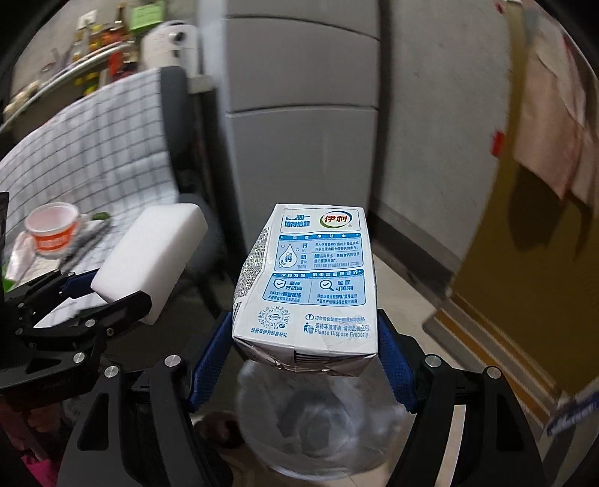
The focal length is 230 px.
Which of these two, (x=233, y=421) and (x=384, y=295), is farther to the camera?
(x=384, y=295)

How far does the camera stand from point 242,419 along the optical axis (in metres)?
0.279

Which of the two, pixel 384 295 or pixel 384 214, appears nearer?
pixel 384 295

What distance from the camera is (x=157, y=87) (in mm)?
371

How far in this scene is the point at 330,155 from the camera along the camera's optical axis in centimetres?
69.5

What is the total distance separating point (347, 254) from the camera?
12.7cm

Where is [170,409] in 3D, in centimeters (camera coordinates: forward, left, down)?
(4.7, 3.8, 4.4)

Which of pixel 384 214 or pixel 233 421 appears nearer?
pixel 233 421

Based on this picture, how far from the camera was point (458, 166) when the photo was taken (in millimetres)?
603

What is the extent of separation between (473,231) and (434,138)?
35.0 centimetres

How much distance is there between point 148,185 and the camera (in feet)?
1.513

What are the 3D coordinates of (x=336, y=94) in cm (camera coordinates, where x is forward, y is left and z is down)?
(57.8, -10.2, -48.1)

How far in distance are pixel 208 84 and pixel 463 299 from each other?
1.104 metres

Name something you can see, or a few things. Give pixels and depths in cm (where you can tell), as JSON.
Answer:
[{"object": "lined trash bin", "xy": [318, 423]}, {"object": "milk carton", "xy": [311, 289], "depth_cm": 11.2}]

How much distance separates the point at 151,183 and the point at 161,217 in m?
0.425

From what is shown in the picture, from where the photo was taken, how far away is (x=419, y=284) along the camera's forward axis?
85.9 centimetres

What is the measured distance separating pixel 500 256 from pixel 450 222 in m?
0.229

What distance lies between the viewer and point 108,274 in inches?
4.77
